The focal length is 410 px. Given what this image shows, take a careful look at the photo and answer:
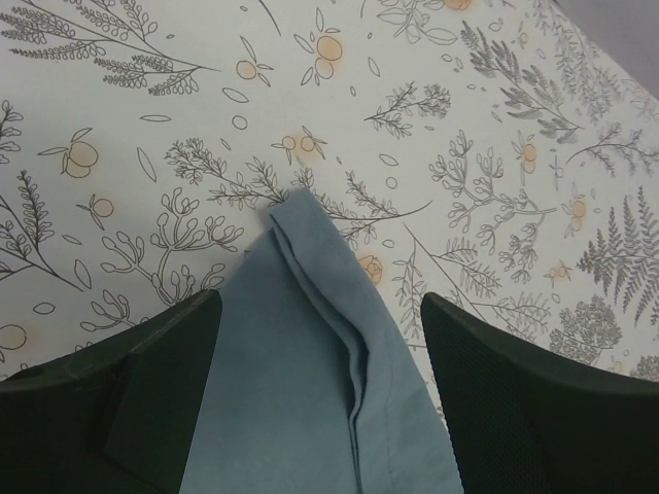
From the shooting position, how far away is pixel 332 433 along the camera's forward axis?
0.194m

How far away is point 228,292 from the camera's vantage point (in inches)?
6.70

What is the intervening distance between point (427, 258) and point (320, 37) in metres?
0.120

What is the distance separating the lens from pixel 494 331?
0.335 feet

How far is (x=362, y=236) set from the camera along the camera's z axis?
0.645 feet

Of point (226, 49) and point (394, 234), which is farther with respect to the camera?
point (394, 234)

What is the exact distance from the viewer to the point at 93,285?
150 millimetres

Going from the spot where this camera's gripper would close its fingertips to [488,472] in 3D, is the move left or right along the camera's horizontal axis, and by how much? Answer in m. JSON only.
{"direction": "right", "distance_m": 0.038}

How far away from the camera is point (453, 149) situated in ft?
0.714

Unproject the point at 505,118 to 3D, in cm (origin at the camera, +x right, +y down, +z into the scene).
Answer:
(10.6, -7.6, 23.2)

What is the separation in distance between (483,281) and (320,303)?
107 millimetres

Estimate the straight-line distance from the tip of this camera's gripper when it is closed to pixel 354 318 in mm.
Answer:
32

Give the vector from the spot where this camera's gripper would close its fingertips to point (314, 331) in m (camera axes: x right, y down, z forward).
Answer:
(-0.002, 0.019, 0.037)

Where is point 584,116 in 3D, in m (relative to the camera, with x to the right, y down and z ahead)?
(0.172, -0.088, 0.261)

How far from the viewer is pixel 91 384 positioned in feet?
0.223

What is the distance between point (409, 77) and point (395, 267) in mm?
97

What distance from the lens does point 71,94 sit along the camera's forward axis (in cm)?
14.5

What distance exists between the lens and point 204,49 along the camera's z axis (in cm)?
16.3

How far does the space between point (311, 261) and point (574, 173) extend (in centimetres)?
19.4

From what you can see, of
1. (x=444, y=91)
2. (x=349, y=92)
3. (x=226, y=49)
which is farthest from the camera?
(x=444, y=91)

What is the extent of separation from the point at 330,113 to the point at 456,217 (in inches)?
3.53

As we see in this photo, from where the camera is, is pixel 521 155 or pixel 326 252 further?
pixel 521 155

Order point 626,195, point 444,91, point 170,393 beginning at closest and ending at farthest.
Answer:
point 170,393 → point 444,91 → point 626,195

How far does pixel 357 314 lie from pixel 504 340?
0.282 ft

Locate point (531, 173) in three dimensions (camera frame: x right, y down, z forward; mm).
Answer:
(127, -47, 243)

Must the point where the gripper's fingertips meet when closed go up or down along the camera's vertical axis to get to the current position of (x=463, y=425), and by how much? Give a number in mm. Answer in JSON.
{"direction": "down", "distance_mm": 27}

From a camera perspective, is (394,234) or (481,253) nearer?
(394,234)
